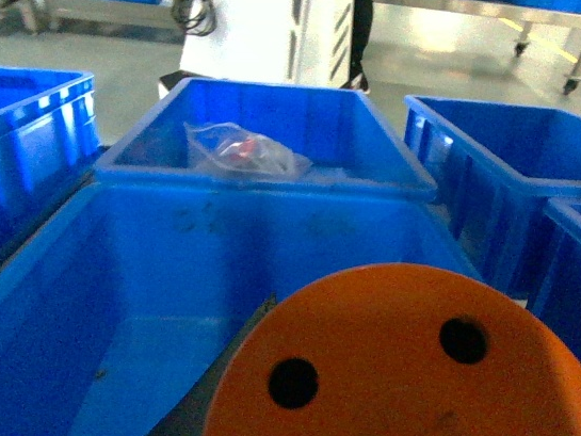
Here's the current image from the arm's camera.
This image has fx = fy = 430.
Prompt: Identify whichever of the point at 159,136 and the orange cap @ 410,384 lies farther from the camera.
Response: point at 159,136

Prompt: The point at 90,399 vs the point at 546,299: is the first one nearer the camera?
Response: yep

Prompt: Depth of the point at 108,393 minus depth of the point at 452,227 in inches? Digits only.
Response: -9.3

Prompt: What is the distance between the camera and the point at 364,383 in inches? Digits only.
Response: 2.8

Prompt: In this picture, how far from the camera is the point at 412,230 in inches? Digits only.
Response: 16.4

